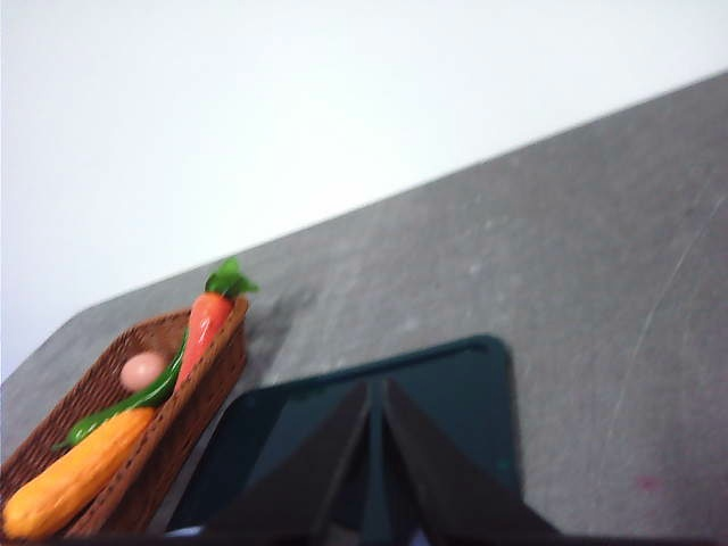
Input: How far off is the flat black rectangular tray at (455,388) from whoever took this picture?
Output: 37.6 centimetres
Input: Which one is less deep in the scene, point (67,527) or point (1,184)?
Output: point (67,527)
Input: What's the depth of point (548,279) in this frame?
Output: 43.5 centimetres
Input: Point (547,494) is how far from the camera?
Output: 28.4 centimetres
Input: Kindly provide the distance between point (43,431) and the flat black rectangular tray at (455,388).
Output: 41.4 centimetres
Input: please estimate depth for point (304,418)
Output: 42.7 centimetres
Input: Which one is deeper in the image, point (150,226) or point (43,431)?
Output: point (150,226)
